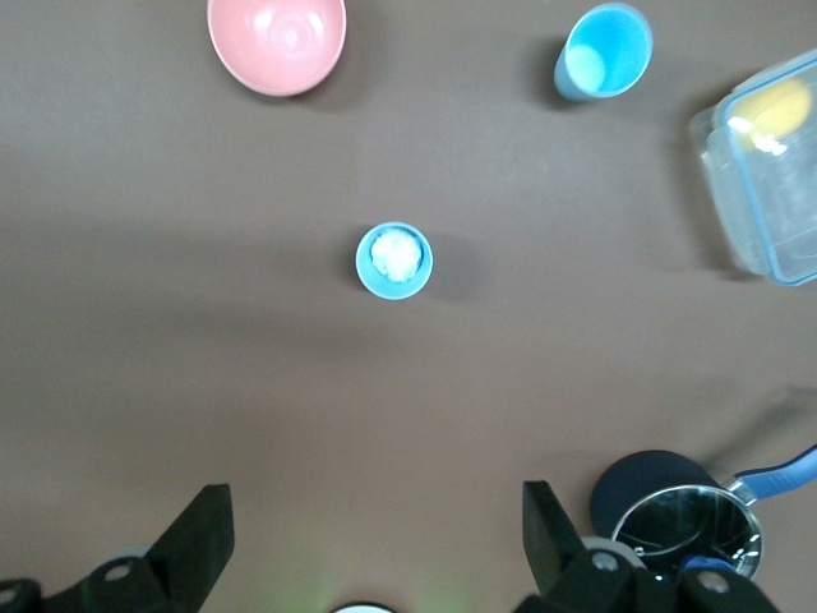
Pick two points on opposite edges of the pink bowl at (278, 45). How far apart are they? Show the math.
Actual size ≈ 12.7 cm
Opposite edges: (215, 47), (341, 47)
Size in the image = 341 − 215 = 126 px
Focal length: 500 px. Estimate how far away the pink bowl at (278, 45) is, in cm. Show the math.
Distance = focal length × actual size / size in the image = 500 × 12.7 / 126 = 50.4 cm
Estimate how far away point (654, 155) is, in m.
0.54
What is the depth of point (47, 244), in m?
0.59
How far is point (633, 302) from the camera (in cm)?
57.9
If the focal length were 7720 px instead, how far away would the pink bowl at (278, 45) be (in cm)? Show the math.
Distance = focal length × actual size / size in the image = 7720 × 12.7 / 126 = 778.1 cm
